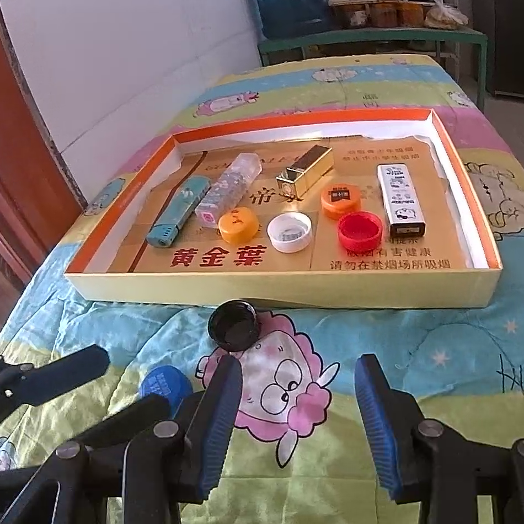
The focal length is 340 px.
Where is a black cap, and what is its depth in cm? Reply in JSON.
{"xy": [234, 324], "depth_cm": 19.2}
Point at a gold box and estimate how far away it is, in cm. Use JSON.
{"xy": [308, 170], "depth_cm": 26.4}
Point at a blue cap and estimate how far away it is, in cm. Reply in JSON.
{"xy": [164, 385], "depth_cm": 16.7}
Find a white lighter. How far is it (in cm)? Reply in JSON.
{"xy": [401, 200], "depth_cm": 23.2}
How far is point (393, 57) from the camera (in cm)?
60.8
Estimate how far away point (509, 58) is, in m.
1.449
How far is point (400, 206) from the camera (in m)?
0.229
